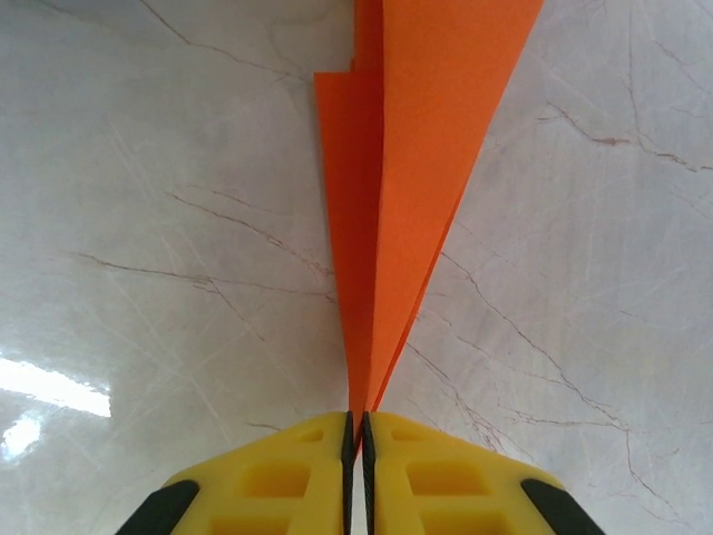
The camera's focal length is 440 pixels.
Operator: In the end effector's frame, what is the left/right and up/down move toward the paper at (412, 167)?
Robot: 13 mm right; 48 mm up
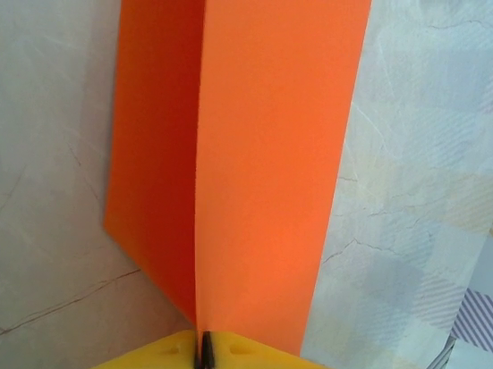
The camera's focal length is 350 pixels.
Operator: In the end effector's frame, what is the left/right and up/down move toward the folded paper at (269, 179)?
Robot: 23 mm right; 31 mm up
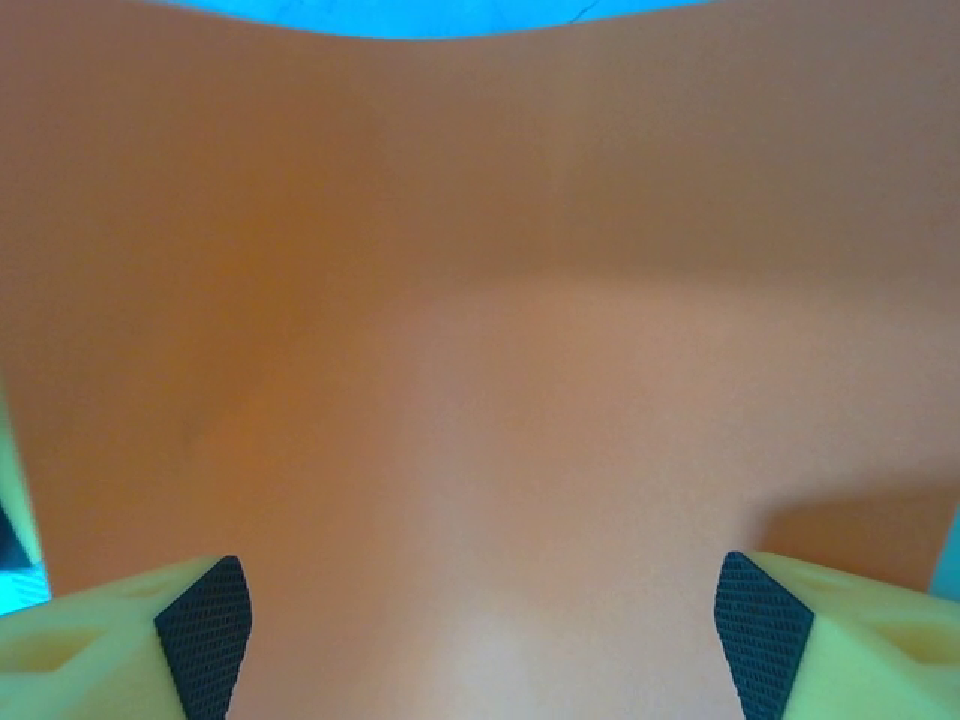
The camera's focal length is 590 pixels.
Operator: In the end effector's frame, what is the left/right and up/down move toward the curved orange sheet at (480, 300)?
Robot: 0 mm left; 29 mm up
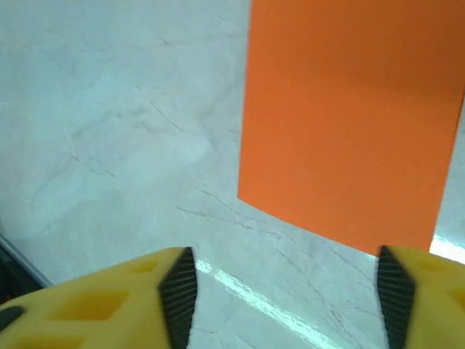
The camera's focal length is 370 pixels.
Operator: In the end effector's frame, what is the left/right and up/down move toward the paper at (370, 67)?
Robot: 33 mm right; 29 mm up
